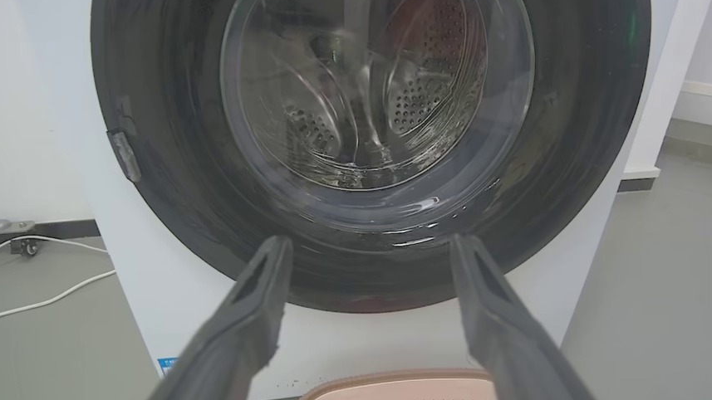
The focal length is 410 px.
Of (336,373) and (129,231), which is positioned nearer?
(129,231)

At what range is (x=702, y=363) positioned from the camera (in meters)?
0.667

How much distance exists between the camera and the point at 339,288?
46.9 cm

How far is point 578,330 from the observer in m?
0.749

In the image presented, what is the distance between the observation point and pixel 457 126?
48.3 centimetres

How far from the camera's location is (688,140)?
1.446m

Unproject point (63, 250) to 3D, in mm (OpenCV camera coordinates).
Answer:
(-751, 129, 1056)

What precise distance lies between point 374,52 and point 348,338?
1.222 ft

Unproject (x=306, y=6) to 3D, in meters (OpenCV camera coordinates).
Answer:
(-0.047, -0.184, 0.396)

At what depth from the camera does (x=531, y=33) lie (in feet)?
1.233

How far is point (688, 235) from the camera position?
1.009 m

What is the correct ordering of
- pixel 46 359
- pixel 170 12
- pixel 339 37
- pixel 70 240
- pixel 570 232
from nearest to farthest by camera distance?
pixel 170 12 → pixel 339 37 → pixel 570 232 → pixel 46 359 → pixel 70 240

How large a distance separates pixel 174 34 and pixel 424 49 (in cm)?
23.8

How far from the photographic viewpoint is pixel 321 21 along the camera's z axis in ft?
1.339

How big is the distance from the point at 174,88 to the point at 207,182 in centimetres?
9.2

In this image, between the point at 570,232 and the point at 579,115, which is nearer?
the point at 579,115

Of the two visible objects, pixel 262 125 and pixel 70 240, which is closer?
pixel 262 125

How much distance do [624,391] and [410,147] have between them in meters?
0.560

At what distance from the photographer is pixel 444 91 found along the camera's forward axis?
0.460 metres

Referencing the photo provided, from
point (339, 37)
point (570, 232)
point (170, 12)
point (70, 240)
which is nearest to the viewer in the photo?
point (170, 12)

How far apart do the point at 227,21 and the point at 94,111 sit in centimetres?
14.8

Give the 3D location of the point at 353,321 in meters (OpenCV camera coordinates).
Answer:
(-0.004, 0.166, 0.545)

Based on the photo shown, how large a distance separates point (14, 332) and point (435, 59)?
0.947 m
